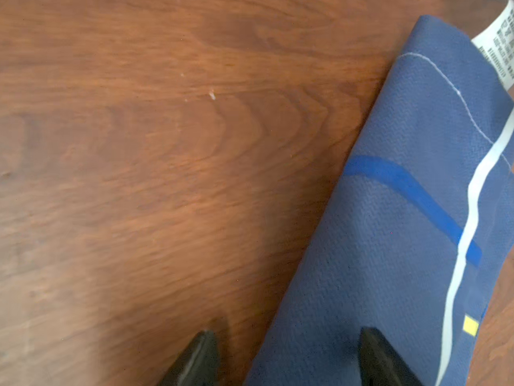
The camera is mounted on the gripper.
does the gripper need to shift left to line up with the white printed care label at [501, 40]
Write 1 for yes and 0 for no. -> 0
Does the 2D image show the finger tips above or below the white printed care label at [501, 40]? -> below
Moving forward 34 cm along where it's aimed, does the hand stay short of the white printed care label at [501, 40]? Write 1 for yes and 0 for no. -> 0
